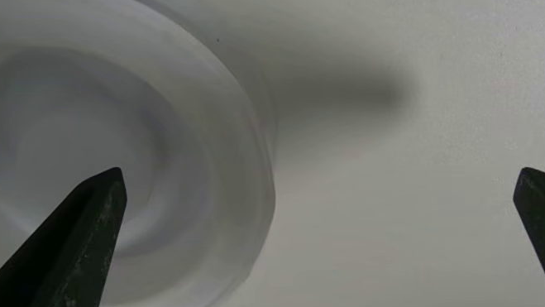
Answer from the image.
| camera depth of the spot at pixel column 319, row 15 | 0.155 m |
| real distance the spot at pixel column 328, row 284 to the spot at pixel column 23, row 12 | 0.135 m |
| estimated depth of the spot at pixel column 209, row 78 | 0.130 m |
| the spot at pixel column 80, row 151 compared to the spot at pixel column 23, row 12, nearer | the spot at pixel column 23, row 12 |
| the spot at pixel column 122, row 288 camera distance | 0.166 m |
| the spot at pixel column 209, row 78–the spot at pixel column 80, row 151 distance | 0.062 m |
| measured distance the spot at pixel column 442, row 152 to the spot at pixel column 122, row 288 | 0.112 m |
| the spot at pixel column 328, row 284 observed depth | 0.198 m |
